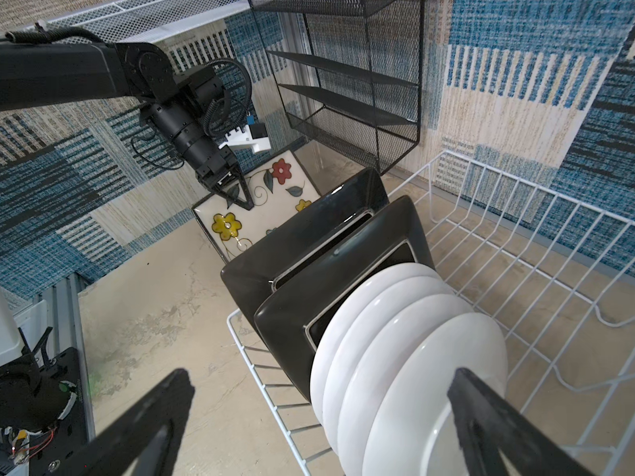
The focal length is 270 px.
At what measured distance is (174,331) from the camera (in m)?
0.491

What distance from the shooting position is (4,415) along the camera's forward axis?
0.341m

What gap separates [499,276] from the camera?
425 millimetres

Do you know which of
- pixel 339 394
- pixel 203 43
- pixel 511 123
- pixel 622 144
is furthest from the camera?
pixel 203 43

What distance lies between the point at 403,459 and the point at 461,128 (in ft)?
1.653

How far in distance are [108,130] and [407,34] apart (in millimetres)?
626

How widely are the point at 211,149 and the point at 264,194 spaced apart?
115mm

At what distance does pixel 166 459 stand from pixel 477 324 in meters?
0.242

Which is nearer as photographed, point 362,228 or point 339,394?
point 339,394

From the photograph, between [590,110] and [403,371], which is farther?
[590,110]

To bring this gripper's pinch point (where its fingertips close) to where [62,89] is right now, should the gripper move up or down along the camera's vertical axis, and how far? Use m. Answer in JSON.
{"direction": "up", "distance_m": 0.206}

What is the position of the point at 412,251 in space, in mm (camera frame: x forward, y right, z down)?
(283, 100, 13)

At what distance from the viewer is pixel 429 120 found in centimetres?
54.4

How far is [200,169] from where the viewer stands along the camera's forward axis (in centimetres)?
41.8

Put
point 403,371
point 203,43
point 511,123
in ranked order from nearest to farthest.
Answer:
point 403,371
point 511,123
point 203,43

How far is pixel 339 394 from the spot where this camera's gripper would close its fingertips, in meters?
0.152

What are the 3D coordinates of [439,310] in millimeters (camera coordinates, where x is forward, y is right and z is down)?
(241, 110, 61)

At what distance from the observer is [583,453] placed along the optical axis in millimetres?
287

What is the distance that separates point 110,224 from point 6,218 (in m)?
0.164

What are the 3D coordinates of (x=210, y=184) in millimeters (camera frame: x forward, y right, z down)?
(441, -176, -82)

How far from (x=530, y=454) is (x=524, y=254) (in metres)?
0.491

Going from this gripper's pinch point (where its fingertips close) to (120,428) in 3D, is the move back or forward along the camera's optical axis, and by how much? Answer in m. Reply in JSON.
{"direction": "back", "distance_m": 0.027}

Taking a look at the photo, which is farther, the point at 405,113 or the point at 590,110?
the point at 405,113

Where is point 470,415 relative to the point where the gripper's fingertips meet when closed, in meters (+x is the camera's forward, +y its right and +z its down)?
(-0.013, 0.047, 0.002)

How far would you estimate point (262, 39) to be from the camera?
0.671 meters

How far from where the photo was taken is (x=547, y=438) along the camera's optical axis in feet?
0.209

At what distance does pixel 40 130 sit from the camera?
0.507m
